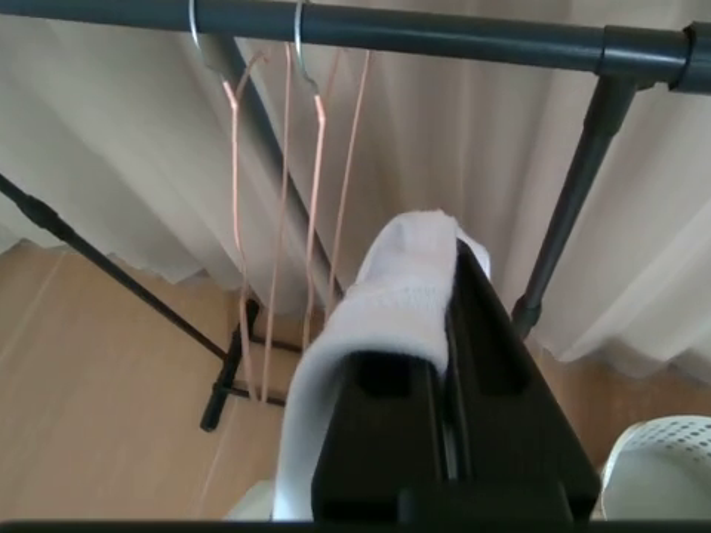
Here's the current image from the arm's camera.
Is the point at (685, 464) in excess of 23 inches from the lens? (Y/N)
Y
Is the point at (178, 437) in excess of 30 inches from the lens? (Y/N)
Y
Is the point at (611, 230) in excess of 50 inches from the lens? (Y/N)
N
Is the point at (138, 450) in excess of 93 inches from the lens? (Y/N)
N
Is the point at (0, 123) in excess of 20 inches from the lens? (Y/N)
Y
Is the point at (668, 481) in excess of 20 inches from the lens? (Y/N)
Y
Distance of the point at (668, 481) relative to the point at (627, 456)? Roughly is fine. Spell it out.
four inches
